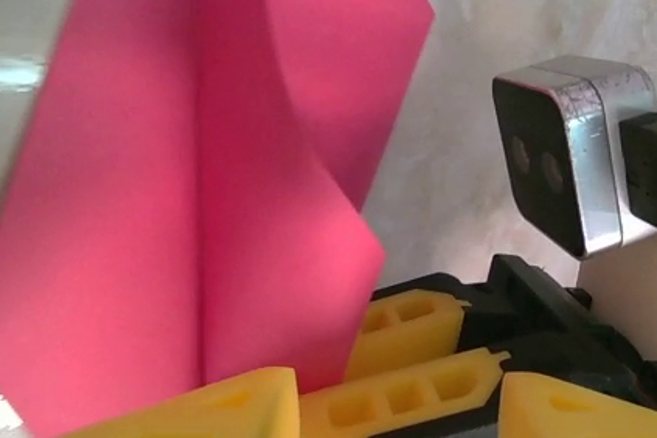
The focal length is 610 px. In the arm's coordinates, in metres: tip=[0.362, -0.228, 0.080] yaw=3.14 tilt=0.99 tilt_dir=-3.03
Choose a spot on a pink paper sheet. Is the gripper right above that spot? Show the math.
Pink paper sheet: at (179, 241)
Where the gripper would land: (144, 278)
Offset right in the picture ~ 0.010 m
Offset up in the picture ~ 0.005 m
Picture right, in the arm's axes = (cos(yaw), sin(yaw)) = (cos(3.14), sin(3.14)) = (-1.000, 0.002)
Picture up, in the arm's axes = (-sin(yaw), cos(yaw)) = (-0.002, -1.000)
Move = offset right * picture right + offset up * picture up = 0.010 * (-1.000, 0.002) + 0.005 * (-0.002, -1.000) = (-0.010, -0.005) m
New position = tip + move = (0.362, -0.228) + (-0.010, -0.005) = (0.352, -0.233) m
Distance to move = sqrt((-0.010)**2 + (-0.005)**2) = 0.011 m
Lined up (within 0.02 m)? 0.011 < 0.02, so yes
